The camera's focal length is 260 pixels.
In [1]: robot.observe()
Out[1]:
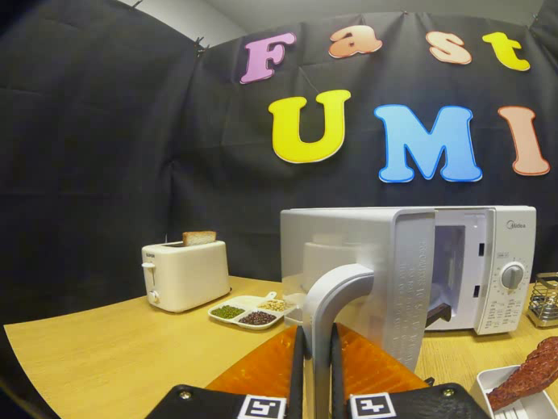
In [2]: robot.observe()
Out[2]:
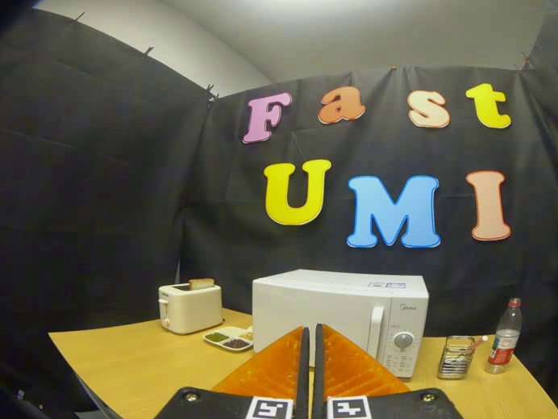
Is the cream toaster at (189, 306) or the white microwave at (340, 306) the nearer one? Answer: the white microwave
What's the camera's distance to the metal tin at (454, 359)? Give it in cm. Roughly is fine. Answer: roughly 36 cm
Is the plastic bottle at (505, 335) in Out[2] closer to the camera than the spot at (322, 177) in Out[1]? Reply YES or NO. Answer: YES
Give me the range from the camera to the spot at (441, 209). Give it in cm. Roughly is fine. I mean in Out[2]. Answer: roughly 80 cm
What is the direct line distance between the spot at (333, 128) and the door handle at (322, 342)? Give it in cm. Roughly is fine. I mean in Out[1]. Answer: roughly 85 cm
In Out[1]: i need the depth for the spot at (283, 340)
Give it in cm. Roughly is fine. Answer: roughly 11 cm
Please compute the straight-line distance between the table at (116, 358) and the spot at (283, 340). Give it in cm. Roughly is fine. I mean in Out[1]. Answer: roughly 39 cm
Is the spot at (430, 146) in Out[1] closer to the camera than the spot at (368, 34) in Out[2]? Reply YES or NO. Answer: YES
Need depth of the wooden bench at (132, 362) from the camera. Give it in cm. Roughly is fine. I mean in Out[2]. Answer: roughly 48 cm
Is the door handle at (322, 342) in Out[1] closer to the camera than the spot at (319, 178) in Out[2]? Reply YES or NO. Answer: YES
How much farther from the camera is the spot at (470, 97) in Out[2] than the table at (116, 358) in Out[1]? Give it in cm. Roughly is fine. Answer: 54 cm
